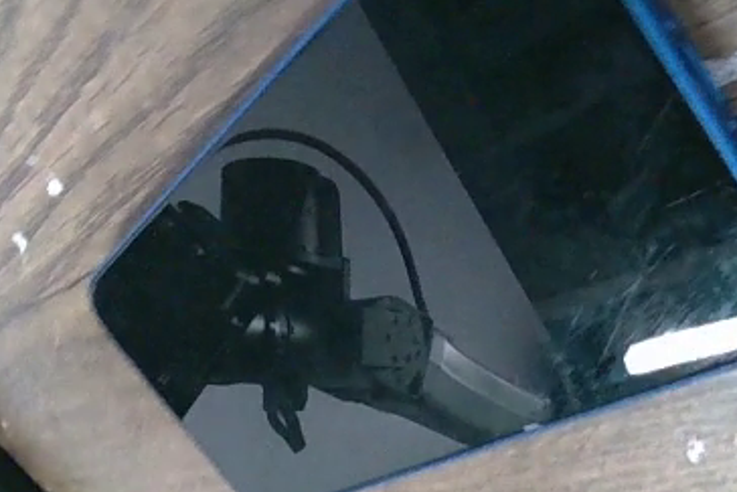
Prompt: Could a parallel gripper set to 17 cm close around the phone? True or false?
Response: True

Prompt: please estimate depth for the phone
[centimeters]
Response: The z-distance from the camera to the phone is 11.3 cm.

